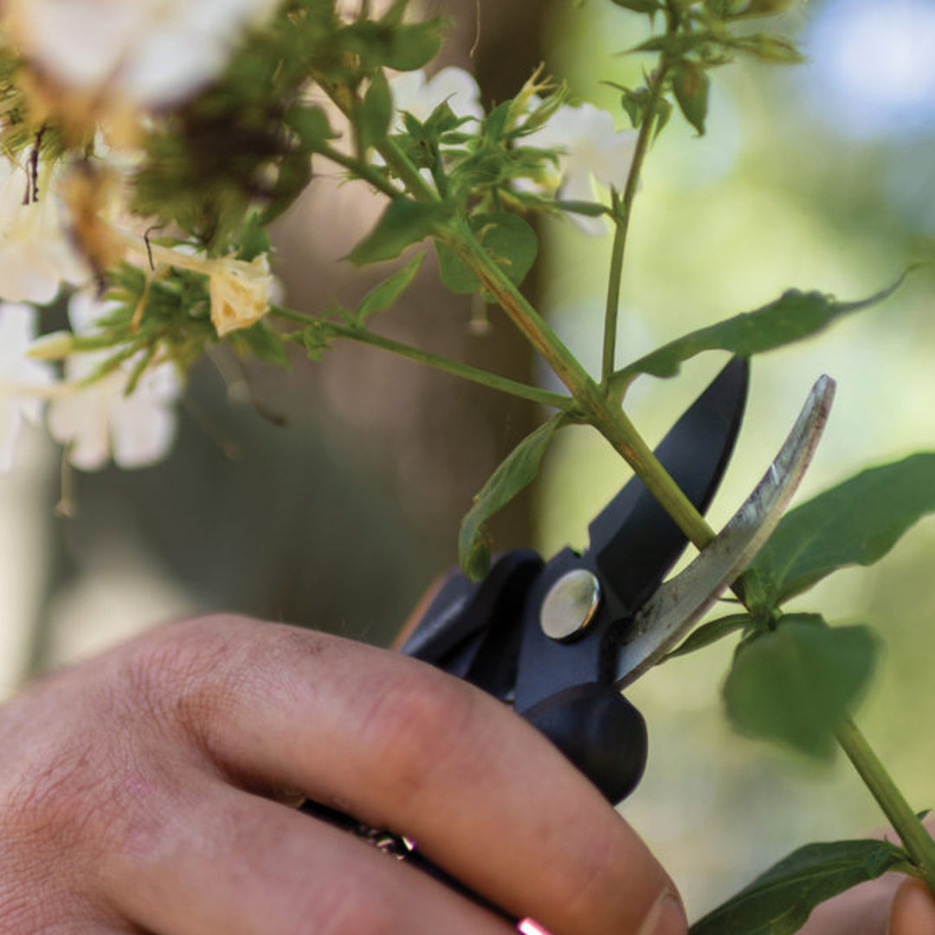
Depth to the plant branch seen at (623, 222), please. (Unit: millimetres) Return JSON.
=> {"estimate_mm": 254}
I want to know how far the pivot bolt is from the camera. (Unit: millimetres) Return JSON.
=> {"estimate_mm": 300}
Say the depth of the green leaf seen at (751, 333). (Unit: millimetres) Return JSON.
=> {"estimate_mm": 239}
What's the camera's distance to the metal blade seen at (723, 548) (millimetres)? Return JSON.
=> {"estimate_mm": 256}
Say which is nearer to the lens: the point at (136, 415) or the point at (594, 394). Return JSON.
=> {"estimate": "point at (594, 394)"}
